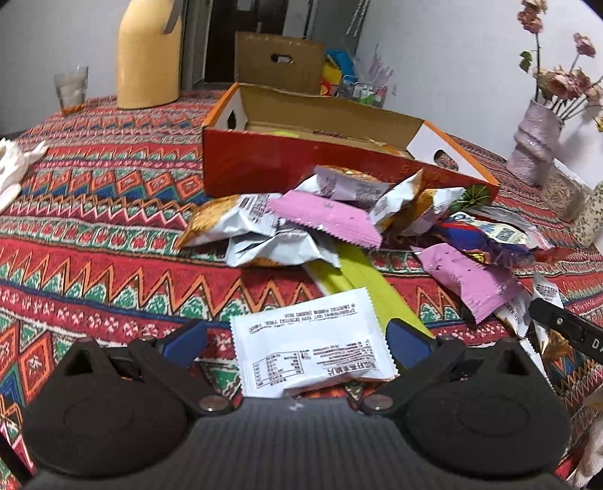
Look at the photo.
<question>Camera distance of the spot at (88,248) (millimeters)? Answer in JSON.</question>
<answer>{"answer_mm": 182}</answer>
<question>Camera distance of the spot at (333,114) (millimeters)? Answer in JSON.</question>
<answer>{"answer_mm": 414}</answer>
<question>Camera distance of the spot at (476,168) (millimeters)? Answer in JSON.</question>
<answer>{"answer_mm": 303}</answer>
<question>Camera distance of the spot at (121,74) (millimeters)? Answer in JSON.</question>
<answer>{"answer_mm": 393}</answer>
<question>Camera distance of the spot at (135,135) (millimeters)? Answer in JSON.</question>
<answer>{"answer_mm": 345}</answer>
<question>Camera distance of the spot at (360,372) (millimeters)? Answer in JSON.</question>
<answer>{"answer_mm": 132}</answer>
